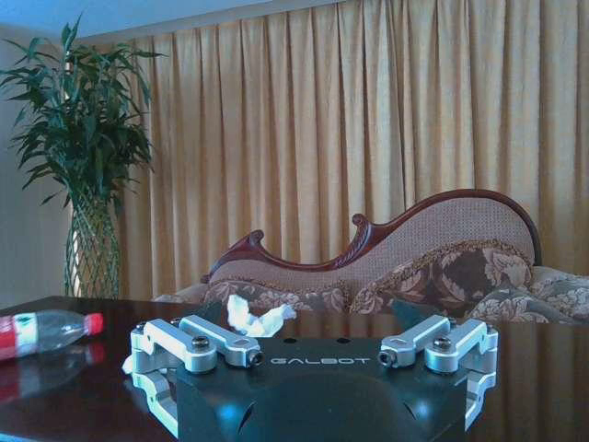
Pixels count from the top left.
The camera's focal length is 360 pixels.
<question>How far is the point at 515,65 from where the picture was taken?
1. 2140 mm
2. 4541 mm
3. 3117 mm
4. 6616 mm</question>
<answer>1</answer>
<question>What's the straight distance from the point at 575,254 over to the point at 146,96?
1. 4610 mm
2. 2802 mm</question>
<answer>2</answer>
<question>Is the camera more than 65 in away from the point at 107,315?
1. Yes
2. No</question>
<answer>2</answer>
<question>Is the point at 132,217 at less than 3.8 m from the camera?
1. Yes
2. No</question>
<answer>1</answer>
